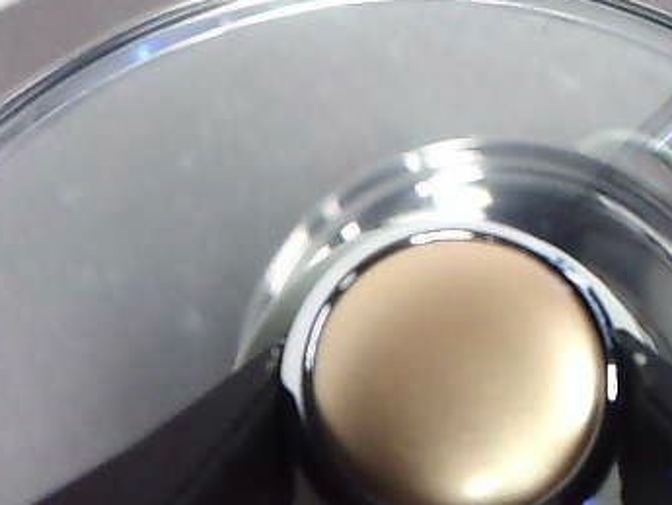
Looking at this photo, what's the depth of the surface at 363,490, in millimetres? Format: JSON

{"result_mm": 104}

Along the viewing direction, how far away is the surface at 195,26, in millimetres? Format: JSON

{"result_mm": 202}

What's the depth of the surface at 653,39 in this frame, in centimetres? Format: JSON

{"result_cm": 19.6}

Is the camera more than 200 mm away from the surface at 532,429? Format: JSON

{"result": false}

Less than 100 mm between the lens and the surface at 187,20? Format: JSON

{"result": false}

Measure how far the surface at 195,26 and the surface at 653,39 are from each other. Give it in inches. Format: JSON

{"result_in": 4.1}

